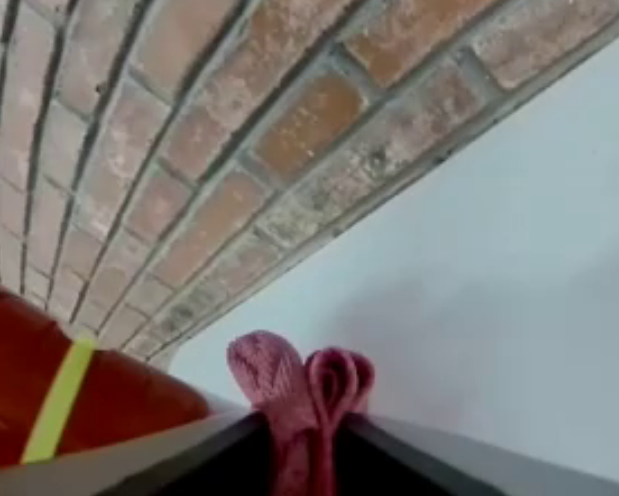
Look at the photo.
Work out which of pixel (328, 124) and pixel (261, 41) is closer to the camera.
Pixel (261, 41)
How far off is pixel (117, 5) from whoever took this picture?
Roughly 20.4 centimetres
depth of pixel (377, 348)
Roughly 22.8 centimetres
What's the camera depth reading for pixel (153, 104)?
Roughly 26.3 centimetres
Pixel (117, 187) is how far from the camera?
Roughly 33.5 centimetres
